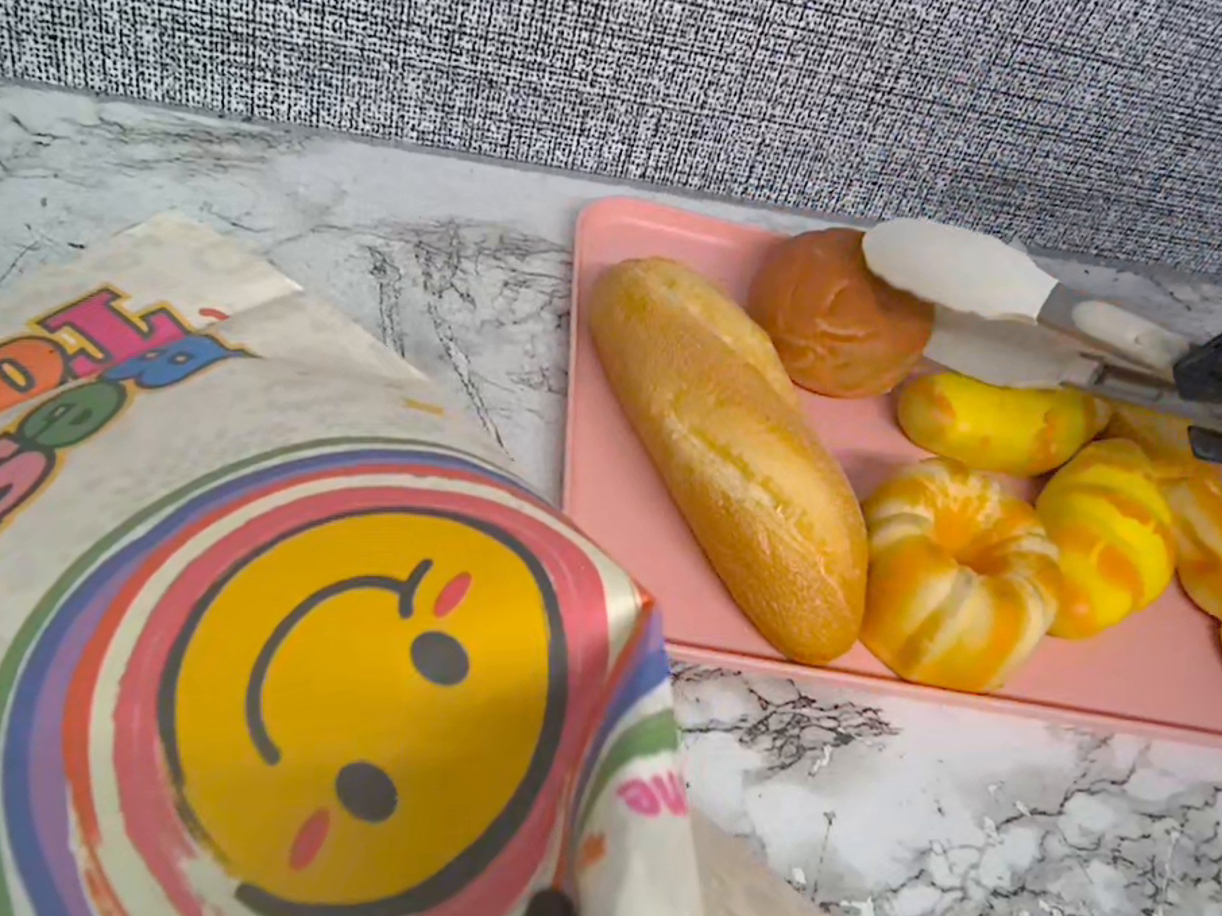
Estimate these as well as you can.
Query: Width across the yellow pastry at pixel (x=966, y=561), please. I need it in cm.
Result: Around 7.8 cm across.
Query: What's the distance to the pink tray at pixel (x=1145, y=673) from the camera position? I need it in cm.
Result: About 40.8 cm from the camera.
